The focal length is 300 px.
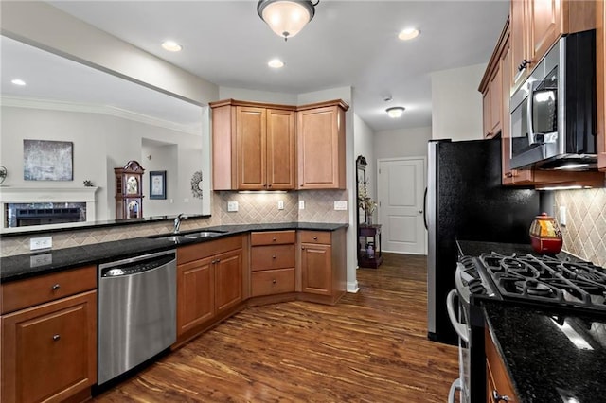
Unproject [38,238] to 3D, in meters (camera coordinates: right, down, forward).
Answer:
(-1.89, 0.27, 2.12)

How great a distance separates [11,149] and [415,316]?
650cm

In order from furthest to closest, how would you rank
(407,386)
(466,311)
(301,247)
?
(301,247) > (407,386) > (466,311)

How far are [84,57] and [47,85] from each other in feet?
8.80

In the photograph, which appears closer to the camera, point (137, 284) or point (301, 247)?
point (137, 284)

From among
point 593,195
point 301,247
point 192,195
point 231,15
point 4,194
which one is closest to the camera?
point 593,195

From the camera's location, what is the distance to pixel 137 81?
2.94 m

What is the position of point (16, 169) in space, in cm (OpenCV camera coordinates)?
(-467, -52, 483)

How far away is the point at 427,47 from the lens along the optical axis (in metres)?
2.94

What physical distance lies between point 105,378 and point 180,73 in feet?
9.78

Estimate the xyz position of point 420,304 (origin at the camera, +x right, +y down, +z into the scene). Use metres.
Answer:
(1.40, 1.22, 3.52)

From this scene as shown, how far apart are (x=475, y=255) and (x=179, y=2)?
278cm

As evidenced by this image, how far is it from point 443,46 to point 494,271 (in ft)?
7.95

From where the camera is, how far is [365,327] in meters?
2.91

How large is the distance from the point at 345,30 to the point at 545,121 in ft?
6.67

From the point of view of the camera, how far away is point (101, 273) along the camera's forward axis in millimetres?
1924

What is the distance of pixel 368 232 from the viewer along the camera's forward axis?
525 centimetres

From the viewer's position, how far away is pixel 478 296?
3.64 ft

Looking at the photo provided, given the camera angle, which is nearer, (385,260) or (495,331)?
(495,331)

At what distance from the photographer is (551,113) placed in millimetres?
1035

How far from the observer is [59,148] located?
5145 mm

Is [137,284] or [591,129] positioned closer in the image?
[591,129]

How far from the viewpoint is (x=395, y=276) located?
4695mm
